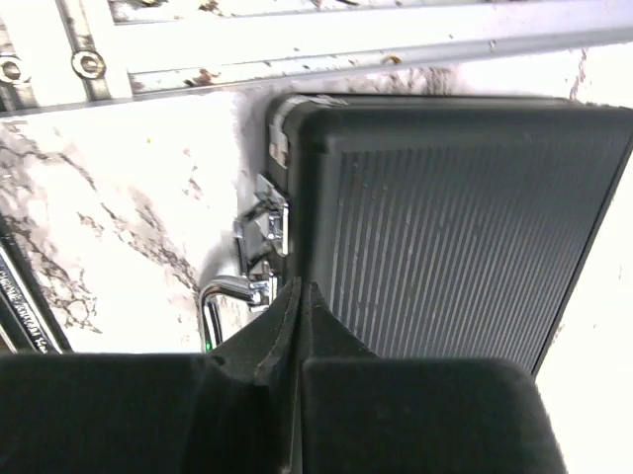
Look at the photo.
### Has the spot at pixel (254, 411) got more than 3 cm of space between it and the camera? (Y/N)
Y

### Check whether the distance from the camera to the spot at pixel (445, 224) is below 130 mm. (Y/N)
N

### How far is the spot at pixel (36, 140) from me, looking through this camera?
15.6 cm

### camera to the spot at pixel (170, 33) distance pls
17.4 cm

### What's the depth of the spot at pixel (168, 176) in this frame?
18.3 cm

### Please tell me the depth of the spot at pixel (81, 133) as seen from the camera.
16.1 cm

